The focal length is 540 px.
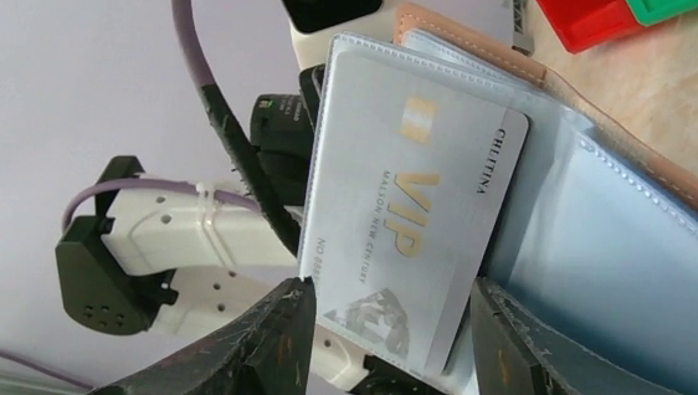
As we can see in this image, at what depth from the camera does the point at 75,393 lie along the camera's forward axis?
828mm

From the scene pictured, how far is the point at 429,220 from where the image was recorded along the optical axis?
0.462 ft

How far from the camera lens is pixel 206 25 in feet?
2.626

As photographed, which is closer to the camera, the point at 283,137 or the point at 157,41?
the point at 283,137

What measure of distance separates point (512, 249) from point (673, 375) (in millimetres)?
46

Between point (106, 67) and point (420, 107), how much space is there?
2.530 ft

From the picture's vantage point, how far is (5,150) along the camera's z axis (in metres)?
0.798

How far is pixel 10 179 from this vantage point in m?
0.803

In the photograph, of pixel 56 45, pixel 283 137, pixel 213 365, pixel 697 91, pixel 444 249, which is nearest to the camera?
pixel 213 365

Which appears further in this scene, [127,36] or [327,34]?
[127,36]

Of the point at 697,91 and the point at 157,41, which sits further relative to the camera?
the point at 157,41

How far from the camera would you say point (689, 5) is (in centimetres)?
34.2

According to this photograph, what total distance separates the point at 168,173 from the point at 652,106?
2.128 feet

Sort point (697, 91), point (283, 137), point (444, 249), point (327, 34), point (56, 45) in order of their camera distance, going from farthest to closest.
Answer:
point (56, 45), point (697, 91), point (283, 137), point (327, 34), point (444, 249)

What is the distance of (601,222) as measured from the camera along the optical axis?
10.9 cm

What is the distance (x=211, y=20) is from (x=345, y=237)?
724mm

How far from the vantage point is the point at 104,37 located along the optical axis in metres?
0.792

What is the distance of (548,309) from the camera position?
124mm

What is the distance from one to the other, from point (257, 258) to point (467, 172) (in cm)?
28.2

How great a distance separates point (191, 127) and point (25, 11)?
26.3cm

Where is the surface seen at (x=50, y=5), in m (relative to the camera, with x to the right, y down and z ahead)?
(-0.407, -0.263, 0.784)

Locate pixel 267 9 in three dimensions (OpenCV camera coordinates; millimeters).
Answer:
(-115, -273, 803)

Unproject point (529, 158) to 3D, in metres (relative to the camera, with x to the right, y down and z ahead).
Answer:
(0.043, -0.009, 0.123)
